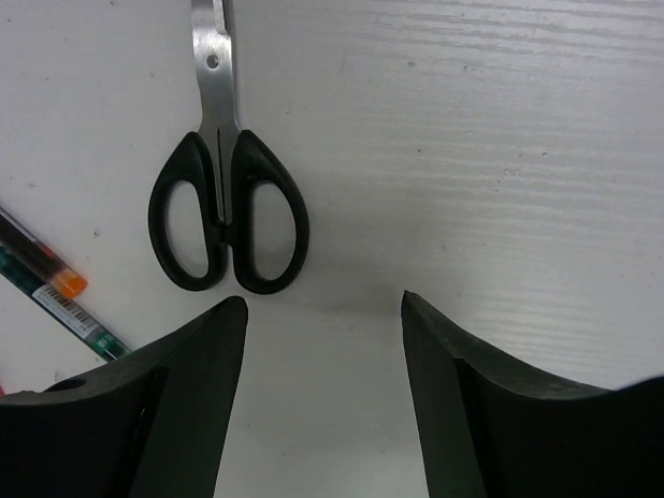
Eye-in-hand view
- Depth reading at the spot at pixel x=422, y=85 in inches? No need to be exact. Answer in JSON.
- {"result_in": 6}
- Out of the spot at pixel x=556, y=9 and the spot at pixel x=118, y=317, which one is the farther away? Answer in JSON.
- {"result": "spot at pixel x=118, y=317"}
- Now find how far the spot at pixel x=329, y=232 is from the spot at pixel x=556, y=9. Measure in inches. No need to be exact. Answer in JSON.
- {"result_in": 4}
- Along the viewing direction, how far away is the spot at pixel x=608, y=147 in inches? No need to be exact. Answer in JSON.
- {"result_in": 6}
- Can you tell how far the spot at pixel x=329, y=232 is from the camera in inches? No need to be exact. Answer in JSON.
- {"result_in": 7}
